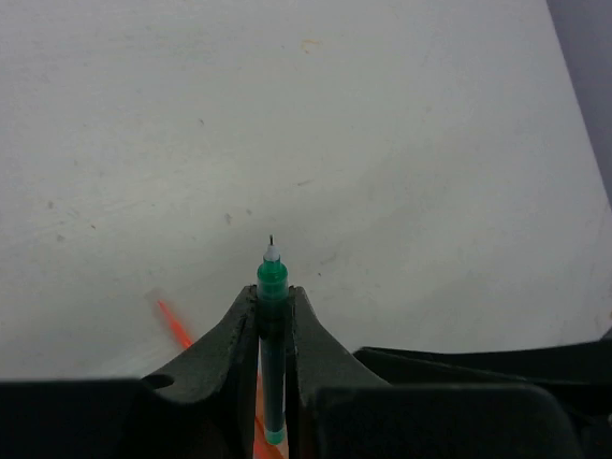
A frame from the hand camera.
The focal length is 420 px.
What's the camera depth reading for the point at 344,244? A rough figure will do. Answer in a sentence. -> The camera is 314 millimeters from the point at 344,244.
Camera distance of the point at 355,234? A rough figure will do. Answer in a sentence. -> I'd say 320 millimeters.
Please compare the point at 528,177 and the point at 453,366 and say which is nearer to the camera. Tell me briefly. -> The point at 453,366.
